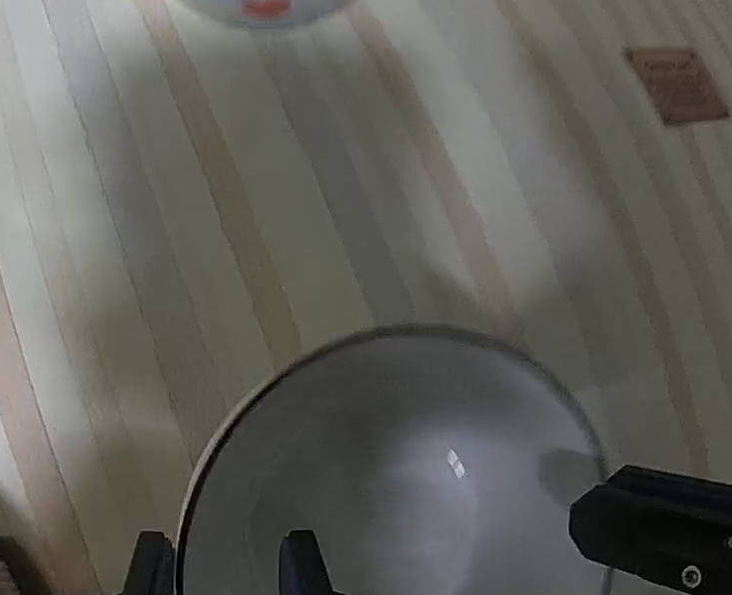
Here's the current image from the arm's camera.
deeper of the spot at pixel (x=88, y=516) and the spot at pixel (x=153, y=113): The spot at pixel (x=153, y=113)
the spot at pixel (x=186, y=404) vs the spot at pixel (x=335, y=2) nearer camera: The spot at pixel (x=186, y=404)
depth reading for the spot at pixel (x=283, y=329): 21.2 cm
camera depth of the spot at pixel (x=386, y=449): 14.1 cm
